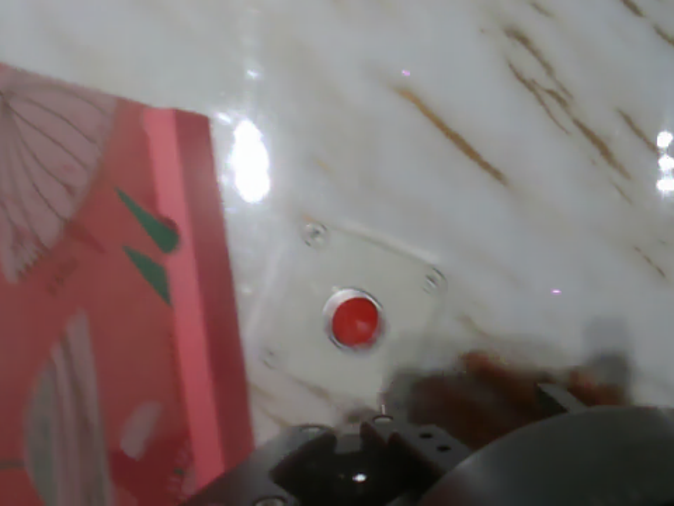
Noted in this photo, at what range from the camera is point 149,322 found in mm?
338

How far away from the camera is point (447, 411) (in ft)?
1.279

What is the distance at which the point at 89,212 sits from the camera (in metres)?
0.310

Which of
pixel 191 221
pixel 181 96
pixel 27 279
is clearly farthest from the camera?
pixel 181 96

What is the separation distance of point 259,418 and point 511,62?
0.268 meters

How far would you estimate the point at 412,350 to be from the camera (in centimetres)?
38.9

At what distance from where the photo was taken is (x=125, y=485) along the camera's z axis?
30.7 cm

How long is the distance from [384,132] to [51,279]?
0.205 m

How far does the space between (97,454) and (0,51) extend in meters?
0.242

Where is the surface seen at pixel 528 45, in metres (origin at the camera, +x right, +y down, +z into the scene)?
(0.120, -0.129, 0.393)

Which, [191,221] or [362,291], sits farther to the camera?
[362,291]

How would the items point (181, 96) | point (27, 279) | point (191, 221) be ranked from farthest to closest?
point (181, 96) > point (191, 221) > point (27, 279)

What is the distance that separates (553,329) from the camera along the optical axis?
39.2 centimetres

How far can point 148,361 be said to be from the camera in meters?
0.333

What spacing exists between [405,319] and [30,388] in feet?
0.684

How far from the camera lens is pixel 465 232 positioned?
0.391m

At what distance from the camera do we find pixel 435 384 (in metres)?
0.390

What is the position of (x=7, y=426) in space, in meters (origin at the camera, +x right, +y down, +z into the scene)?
(-0.128, 0.067, 0.253)

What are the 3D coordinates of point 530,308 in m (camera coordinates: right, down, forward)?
(0.121, 0.035, 0.392)

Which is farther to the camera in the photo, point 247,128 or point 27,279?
point 247,128

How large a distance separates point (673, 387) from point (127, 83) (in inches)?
15.14

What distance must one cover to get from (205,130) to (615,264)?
266mm

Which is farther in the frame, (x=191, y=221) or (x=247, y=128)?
(x=247, y=128)
